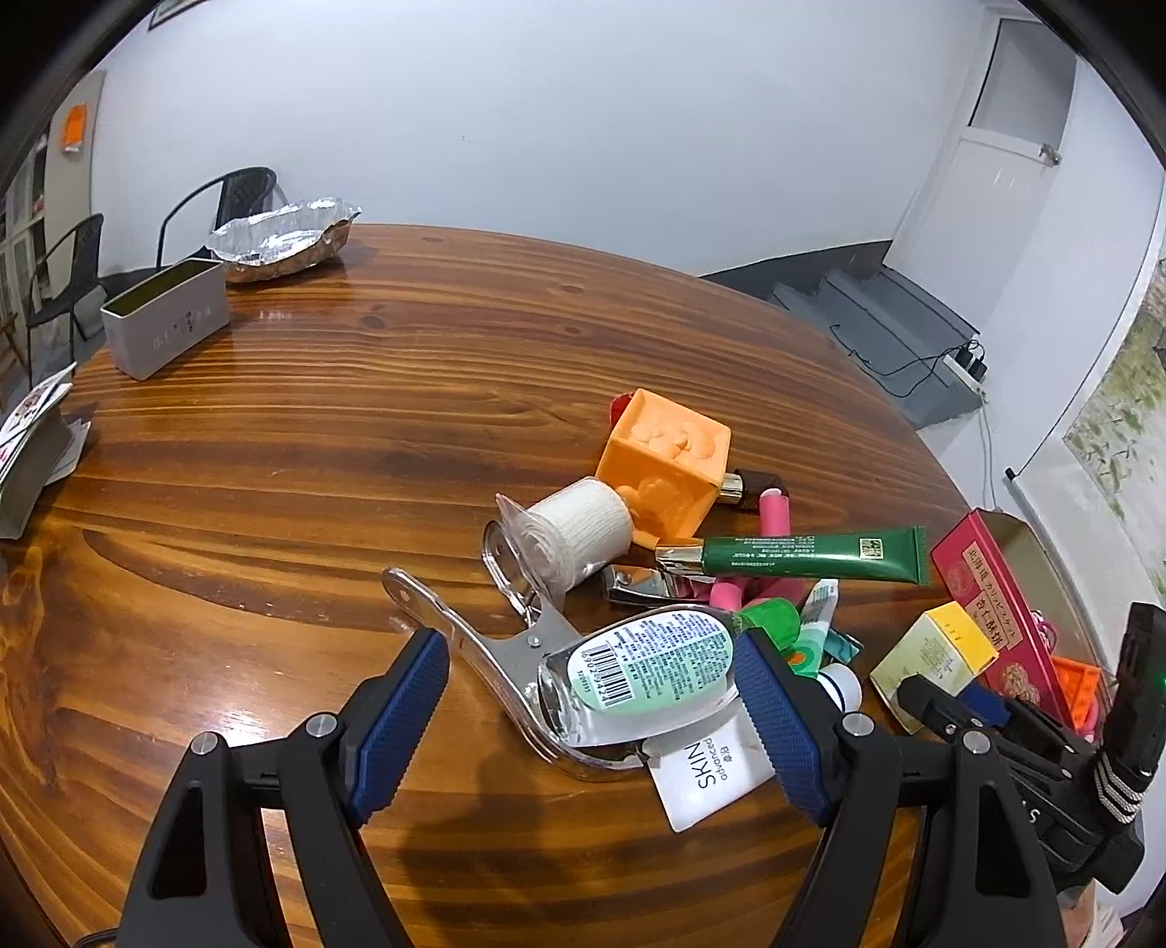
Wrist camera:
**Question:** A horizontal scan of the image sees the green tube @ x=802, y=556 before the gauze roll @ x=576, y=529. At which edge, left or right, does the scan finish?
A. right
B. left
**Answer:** B

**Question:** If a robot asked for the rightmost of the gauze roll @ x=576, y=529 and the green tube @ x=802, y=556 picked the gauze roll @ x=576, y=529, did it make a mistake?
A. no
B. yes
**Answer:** B

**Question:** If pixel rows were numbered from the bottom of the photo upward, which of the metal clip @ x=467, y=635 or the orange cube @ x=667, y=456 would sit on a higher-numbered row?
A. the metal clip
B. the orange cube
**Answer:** B

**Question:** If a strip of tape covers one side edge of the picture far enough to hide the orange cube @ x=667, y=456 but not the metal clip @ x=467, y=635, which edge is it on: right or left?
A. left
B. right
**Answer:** B

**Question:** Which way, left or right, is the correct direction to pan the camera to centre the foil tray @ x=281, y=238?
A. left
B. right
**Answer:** A

